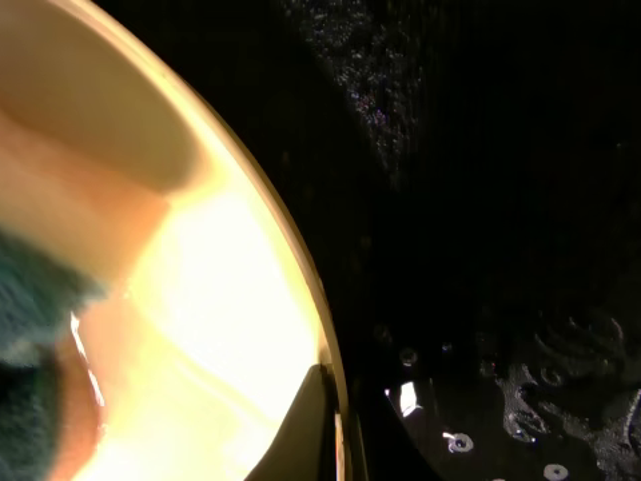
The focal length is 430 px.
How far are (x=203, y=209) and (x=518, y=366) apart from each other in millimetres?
77

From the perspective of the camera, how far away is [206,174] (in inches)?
3.71

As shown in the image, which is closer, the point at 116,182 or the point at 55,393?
the point at 116,182

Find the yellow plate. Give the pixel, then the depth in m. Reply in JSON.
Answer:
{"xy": [214, 282], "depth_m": 0.102}

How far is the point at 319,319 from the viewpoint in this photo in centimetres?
9.6

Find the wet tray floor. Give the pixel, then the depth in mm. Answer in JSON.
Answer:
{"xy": [546, 201], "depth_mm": 80}

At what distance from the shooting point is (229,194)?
0.094 m

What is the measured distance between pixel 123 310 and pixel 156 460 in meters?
0.050

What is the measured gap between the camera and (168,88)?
0.089 meters

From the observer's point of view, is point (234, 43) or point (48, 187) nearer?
point (234, 43)

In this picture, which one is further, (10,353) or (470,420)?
(10,353)

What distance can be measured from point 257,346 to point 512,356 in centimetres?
5.9

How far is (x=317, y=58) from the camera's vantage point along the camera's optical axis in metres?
0.082

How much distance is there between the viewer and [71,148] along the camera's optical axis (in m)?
0.102

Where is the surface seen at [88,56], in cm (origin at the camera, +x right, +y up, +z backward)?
(-4.8, 3.8, -9.1)

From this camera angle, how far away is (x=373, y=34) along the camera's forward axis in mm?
78

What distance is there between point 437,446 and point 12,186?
0.407 ft

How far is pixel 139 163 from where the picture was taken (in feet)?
0.322

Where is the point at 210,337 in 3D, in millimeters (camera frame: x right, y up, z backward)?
(-28, -24, -110)
